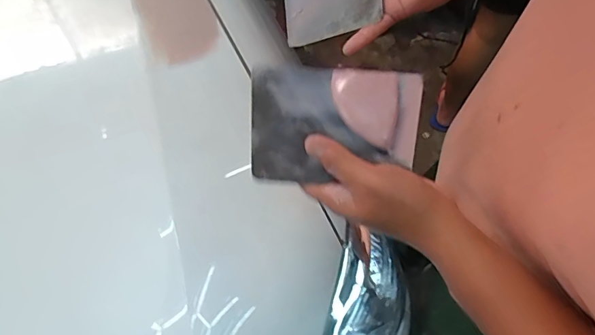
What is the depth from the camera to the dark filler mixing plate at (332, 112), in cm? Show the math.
Opposite edges: (251, 125), (418, 125)
Physical size parallel to the image plane ~ 13.8 cm
Size in pixels = 418 - 251 = 167 px
Focal length ~ 430 px
Depth = focal length * physical size / size in pixels = 430 * 13.8 / 167 = 35.5 cm
